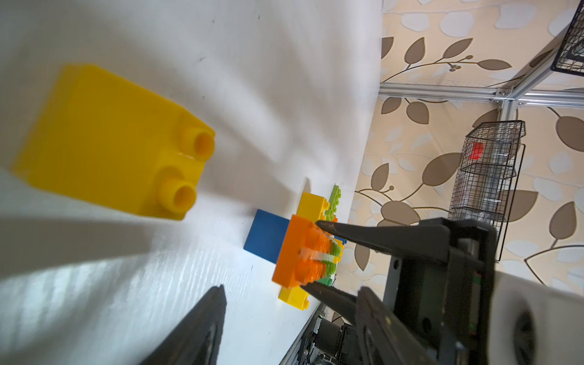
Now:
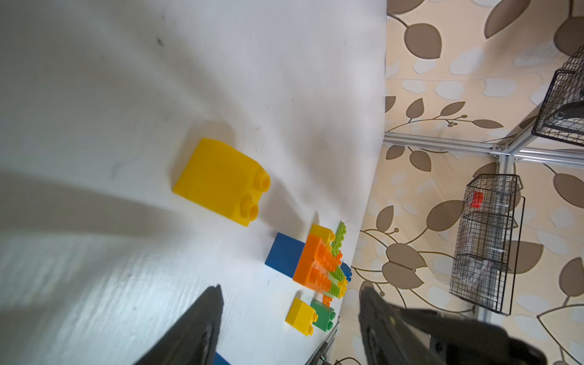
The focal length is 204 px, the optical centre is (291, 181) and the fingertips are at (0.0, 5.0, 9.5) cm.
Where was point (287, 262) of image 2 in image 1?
[269, 246]
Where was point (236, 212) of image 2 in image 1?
[149, 201]
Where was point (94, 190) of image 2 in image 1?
out of view
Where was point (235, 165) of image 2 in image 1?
[134, 112]
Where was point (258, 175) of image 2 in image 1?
[183, 129]
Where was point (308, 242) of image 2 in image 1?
[293, 223]
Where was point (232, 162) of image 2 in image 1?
[127, 107]
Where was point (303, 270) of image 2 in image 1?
[288, 257]
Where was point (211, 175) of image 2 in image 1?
[83, 135]
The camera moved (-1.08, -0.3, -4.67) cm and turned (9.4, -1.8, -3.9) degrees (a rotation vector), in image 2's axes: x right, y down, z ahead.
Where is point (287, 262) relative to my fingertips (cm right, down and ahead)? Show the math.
Match in image 1: (269, 246)
Lens distortion: small, but non-square pixels can throw off triangulation
Depth by eye ≈ 19.0 cm
Right of the camera ≈ -0.4 cm
Down from the camera ≈ 7.0 cm
Offset = (right, down, depth) - fingertips = (-0.4, 7.0, 19.0) - (0.0, 5.0, 9.5) = (-0.4, 2.0, 9.5) cm
Between the fingers? no
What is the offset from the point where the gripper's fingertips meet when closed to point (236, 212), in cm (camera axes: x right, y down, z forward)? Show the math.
Match in image 1: (149, 201)
Lens distortion: small
With the camera's turn undone = (149, 201) rotated by (-9.4, 1.8, 3.9) degrees = (153, 225)
Disparity in x = 153 - 236 = -83 px
Pixels from centre = 153 - 291 = -138 px
Depth = (focal length · move right - pixels from centre · move ahead) / disparity = (204 · (-1.08) - (-138) · (-4.67)) / (-83) = (-220.32 - 644.46) / (-83) = -864.78 / (-83) = 10.4 cm
Right of the camera ≈ -2.8 cm
Down from the camera ≈ 1.4 cm
Offset = (right, down, depth) - fingertips = (-2.8, 1.4, 10.4) - (0.0, 5.0, 9.5) = (-2.8, -3.6, 0.9) cm
Between the fingers? no
